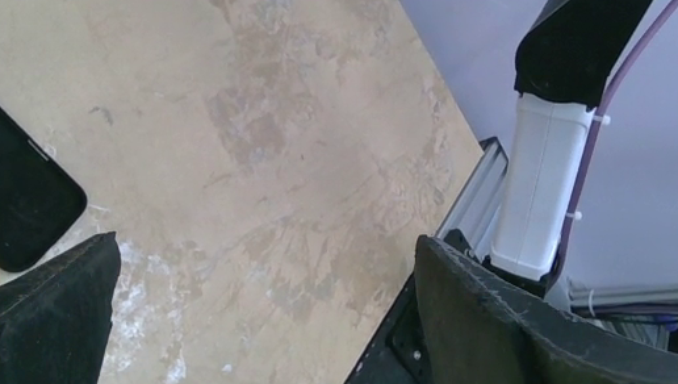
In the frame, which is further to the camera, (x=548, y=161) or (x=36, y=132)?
(x=548, y=161)

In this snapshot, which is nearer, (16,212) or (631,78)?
(16,212)

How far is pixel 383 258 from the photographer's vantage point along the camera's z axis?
2.099ft

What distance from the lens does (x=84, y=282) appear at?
119 millimetres

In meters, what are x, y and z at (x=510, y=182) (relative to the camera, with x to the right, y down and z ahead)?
(0.147, -0.009, 0.500)

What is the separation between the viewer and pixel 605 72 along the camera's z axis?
0.40 meters

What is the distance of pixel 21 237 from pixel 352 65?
0.42 m

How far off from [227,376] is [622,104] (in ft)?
1.96

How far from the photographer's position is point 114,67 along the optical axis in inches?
17.53

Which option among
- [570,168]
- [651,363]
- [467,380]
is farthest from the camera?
[570,168]

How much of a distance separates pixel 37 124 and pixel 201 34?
183 millimetres

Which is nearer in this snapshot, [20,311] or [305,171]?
[20,311]

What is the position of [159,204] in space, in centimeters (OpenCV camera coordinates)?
(-14.7, 1.0, 45.2)

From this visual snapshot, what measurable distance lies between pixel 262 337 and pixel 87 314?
1.286 feet

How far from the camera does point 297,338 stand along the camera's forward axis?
53.0cm

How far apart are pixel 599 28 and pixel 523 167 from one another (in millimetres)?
136

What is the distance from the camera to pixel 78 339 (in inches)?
4.60

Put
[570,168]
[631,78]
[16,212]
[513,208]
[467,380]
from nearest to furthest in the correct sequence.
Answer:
1. [467,380]
2. [16,212]
3. [570,168]
4. [513,208]
5. [631,78]

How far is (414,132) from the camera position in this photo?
735 mm

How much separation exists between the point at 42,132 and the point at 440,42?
0.58 metres

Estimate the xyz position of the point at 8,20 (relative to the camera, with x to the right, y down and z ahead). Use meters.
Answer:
(-0.244, -0.126, 0.389)

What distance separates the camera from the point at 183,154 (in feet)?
1.57

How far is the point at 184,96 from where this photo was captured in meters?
0.49
